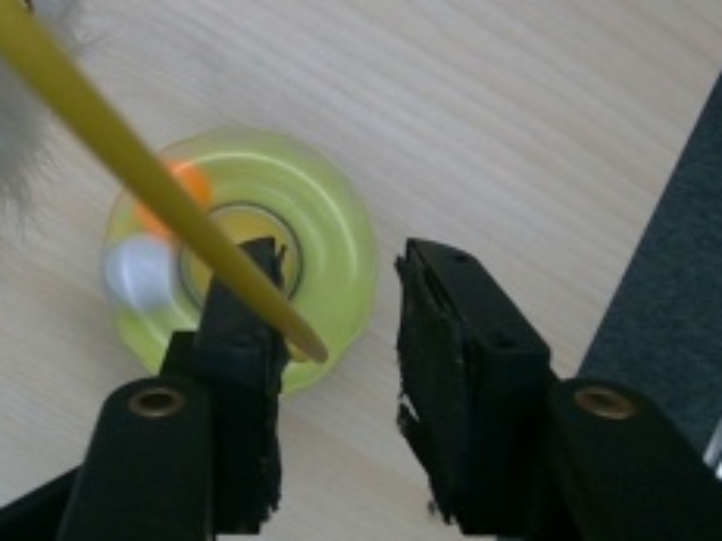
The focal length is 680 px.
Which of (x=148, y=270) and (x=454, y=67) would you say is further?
(x=454, y=67)

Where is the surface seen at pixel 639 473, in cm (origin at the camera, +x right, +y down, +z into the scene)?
(2.5, 1.9, 6.6)

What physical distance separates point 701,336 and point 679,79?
85.0cm

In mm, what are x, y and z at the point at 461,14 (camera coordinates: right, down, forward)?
(42, -109, 292)

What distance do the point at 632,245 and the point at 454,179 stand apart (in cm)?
8.4

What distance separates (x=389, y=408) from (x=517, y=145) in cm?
12.2

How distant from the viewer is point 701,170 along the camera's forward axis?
3.536 ft

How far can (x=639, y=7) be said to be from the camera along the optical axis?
31.5 centimetres

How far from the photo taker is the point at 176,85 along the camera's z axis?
25.8 centimetres

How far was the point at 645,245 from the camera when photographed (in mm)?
1048

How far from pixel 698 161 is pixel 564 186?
0.892 m

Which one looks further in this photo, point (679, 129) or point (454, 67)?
point (679, 129)

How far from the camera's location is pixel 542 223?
0.296 m

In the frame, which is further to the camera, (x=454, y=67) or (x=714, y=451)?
(x=714, y=451)

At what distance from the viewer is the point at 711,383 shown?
3.516 feet

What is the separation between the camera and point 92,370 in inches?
9.56

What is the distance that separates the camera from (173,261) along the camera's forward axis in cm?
20.2
